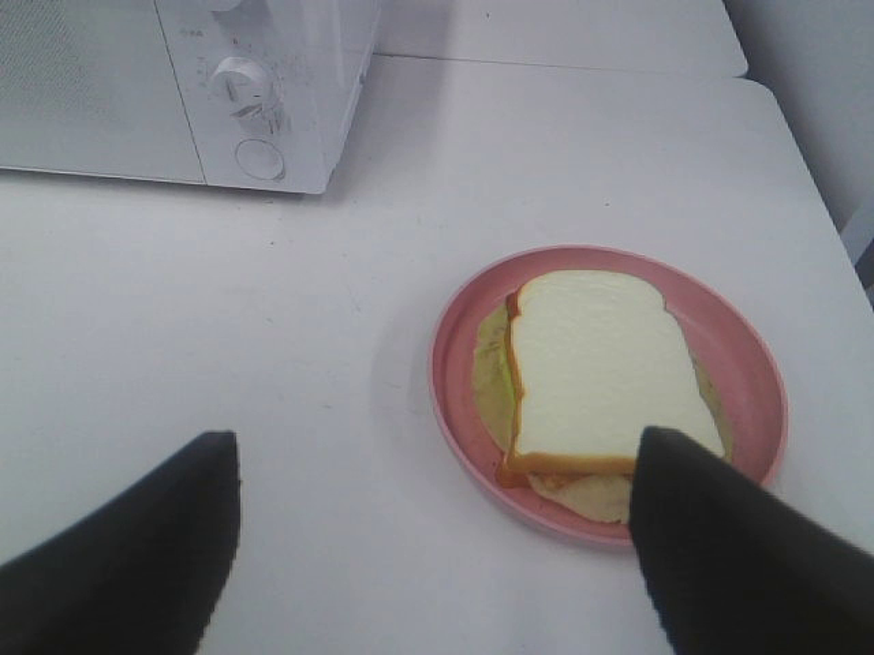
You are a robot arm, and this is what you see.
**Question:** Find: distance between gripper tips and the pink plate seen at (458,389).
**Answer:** Approx. 296 millimeters.

